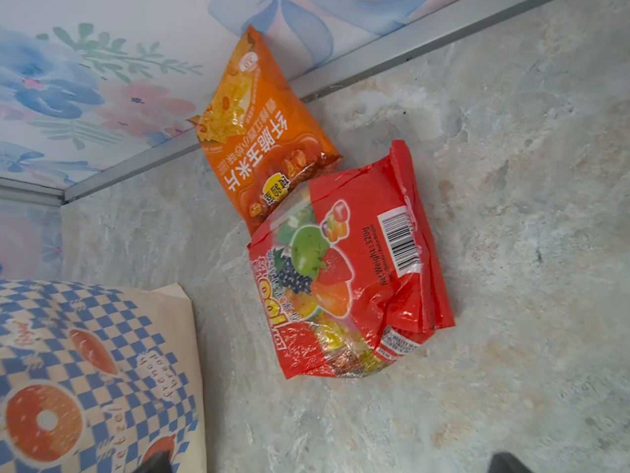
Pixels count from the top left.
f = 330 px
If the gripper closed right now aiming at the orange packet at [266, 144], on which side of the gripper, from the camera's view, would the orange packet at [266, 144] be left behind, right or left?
left
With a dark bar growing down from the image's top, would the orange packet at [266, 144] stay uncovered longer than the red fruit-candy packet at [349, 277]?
no
